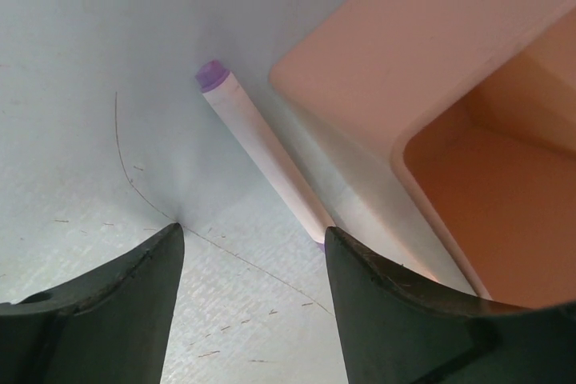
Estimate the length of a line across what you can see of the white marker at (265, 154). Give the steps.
Physical span ≈ 1.3 cm
Opposite edges: (255, 163), (281, 144)
Span in pixels = √((281 − 255)² + (163 − 144)²) = 32 px
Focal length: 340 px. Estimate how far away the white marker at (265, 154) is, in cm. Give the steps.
Distance = focal length × physical span / span in pixels = 340 × 1.3 / 32 = 13.8 cm
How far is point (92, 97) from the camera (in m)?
0.122
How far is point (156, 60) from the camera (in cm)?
12.1
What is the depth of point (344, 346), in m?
0.118
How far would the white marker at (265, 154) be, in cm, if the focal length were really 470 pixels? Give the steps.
Distance = focal length × physical span / span in pixels = 470 × 1.3 / 32 = 19.1 cm
